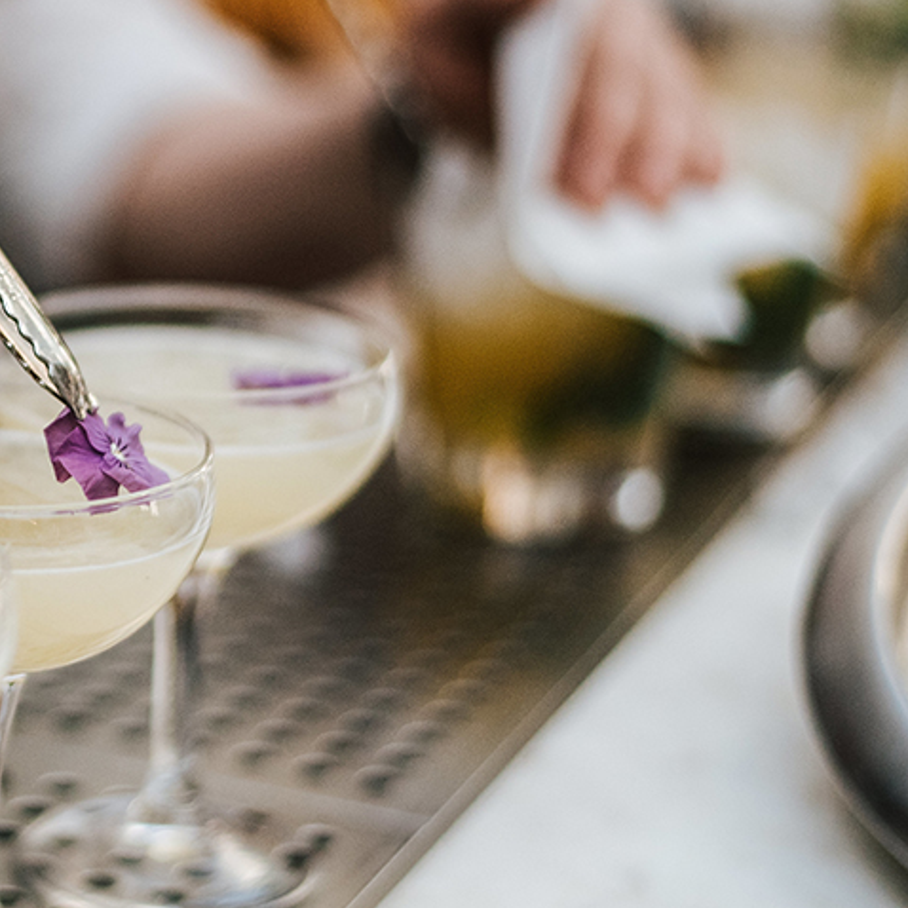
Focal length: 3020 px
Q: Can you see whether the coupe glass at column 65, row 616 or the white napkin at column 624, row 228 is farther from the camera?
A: the white napkin
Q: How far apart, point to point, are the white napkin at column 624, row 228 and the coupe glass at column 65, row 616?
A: 0.339 m
